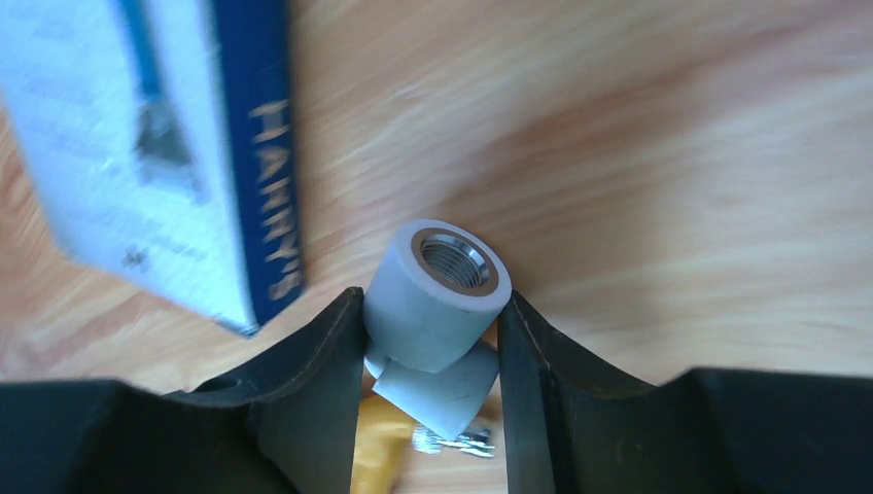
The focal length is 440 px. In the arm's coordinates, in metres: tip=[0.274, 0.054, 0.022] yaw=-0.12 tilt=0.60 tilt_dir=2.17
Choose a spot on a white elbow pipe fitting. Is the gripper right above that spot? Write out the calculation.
White elbow pipe fitting: at (438, 308)
Where the gripper would land: (414, 297)
Offset right in the picture ≈ 0.020 m
Offset up in the picture ≈ 0.018 m (measured in the arm's xy plane; from this camera angle, the point appears below the landing spot)
Picture right, in the arm's axes = (cos(yaw), sin(yaw)) = (cos(-0.12), sin(-0.12)) = (0.993, -0.120)
Picture up, in the arm's axes = (-sin(yaw), cos(yaw)) = (0.120, 0.993)
Move = offset right × picture right + offset up × picture up = 0.020 × (0.993, -0.120) + 0.018 × (0.120, 0.993) = (0.022, 0.015) m
Target = tip + move = (0.274, 0.054) + (0.022, 0.015) = (0.296, 0.069) m
Length of the move = √(0.022² + 0.015²) = 0.027 m
Lined up (within 0.02 m)? 0.027 ≥ 0.02, so no
